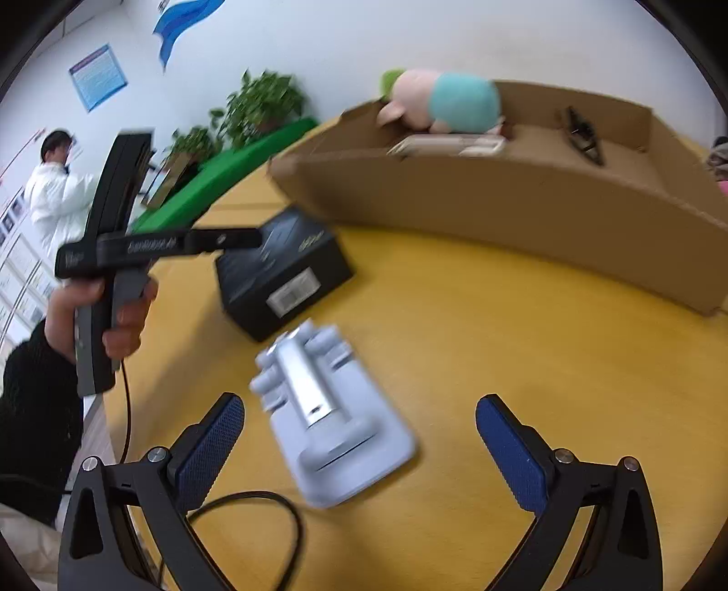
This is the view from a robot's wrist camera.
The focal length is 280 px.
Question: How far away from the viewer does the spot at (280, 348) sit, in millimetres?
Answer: 163 mm.

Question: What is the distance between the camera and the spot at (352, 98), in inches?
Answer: 35.5 in.

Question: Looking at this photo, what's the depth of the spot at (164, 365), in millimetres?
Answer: 235 mm.

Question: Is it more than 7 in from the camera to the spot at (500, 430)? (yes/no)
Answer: No.

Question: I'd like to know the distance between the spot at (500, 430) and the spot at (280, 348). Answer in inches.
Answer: 5.0 in.

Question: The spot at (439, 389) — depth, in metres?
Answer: 0.136 m.

